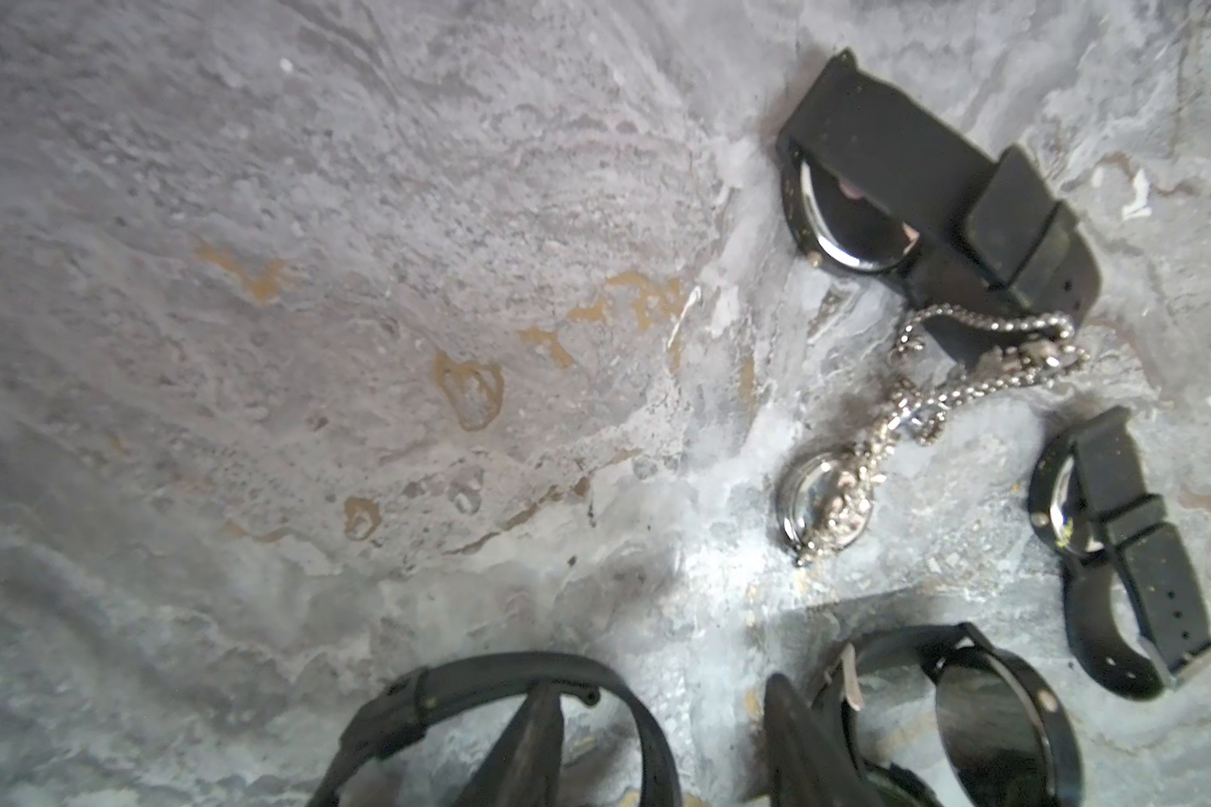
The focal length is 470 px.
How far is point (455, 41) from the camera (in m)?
0.089
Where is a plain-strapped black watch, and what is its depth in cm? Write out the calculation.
Position in the image: (1098, 519)
Edges: (1073, 426), (1159, 693)
Size in the image = √((1159 - 1073)² + (693 - 426)²) = 281 px
Actual size ≈ 8.2 cm
Distance = focal length · actual size / size in the image = 470 · 8.2 / 281 = 13.7 cm
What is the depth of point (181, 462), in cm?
8.8
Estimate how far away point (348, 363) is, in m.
0.093
